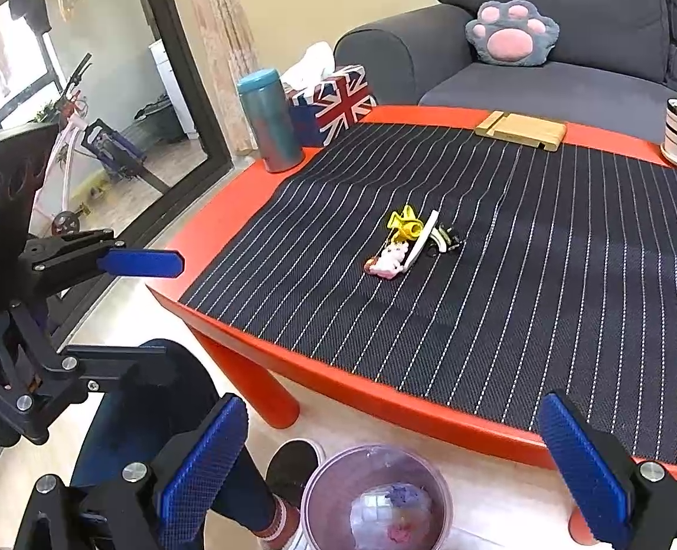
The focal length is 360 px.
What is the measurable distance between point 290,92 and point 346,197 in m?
0.255

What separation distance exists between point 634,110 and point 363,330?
81.4 centimetres

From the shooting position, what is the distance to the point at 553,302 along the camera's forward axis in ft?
0.869

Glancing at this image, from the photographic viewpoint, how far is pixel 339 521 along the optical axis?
52.8 cm

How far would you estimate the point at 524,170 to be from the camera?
405mm

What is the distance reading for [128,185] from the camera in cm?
220.7

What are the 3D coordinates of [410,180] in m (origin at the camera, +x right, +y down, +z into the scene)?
(0.088, -0.120, 0.443)

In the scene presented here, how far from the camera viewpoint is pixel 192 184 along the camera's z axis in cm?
162.9

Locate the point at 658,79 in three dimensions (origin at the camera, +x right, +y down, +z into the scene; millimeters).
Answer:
(962, -651, 679)

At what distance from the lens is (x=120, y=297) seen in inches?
51.86

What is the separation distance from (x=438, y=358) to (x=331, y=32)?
143.2 centimetres

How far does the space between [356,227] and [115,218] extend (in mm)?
2008

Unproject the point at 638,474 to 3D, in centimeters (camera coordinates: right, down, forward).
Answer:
(6.6, 4.5, 5.1)

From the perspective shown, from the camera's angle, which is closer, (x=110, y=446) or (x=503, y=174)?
(x=110, y=446)

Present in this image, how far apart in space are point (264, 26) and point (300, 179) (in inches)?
48.60

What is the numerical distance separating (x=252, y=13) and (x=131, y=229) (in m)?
1.061

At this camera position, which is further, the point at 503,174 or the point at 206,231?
the point at 206,231

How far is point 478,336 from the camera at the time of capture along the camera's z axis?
0.265 m

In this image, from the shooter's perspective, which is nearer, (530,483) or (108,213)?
(530,483)

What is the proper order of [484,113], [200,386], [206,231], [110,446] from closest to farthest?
[110,446], [200,386], [206,231], [484,113]

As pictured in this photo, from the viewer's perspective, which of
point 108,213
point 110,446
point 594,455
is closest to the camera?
point 594,455

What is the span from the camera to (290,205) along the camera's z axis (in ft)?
1.545

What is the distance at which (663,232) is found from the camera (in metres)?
0.275
